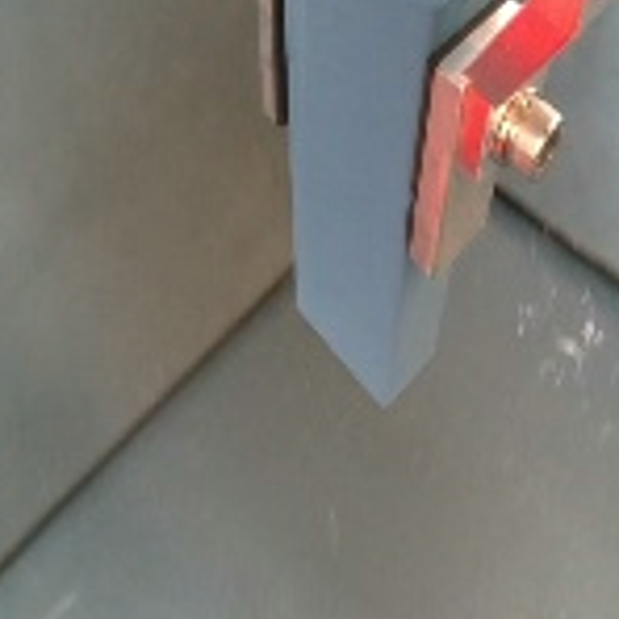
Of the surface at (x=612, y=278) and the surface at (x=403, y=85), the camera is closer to the surface at (x=403, y=85).
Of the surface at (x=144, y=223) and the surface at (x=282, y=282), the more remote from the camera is the surface at (x=282, y=282).
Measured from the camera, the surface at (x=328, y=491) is 30 centimeters away.
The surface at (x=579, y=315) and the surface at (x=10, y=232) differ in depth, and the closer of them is the surface at (x=10, y=232).
